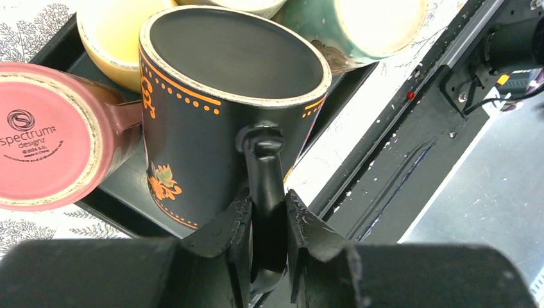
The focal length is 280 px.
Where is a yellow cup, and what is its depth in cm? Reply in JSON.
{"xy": [110, 18], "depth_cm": 16.5}
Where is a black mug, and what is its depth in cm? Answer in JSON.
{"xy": [237, 75], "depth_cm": 13.2}
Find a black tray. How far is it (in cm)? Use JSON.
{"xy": [119, 202], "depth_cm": 27.8}
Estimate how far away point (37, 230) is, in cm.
26.3
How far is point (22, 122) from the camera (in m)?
0.15
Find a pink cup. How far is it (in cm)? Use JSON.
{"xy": [70, 122], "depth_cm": 15.8}
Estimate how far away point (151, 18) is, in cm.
13.7
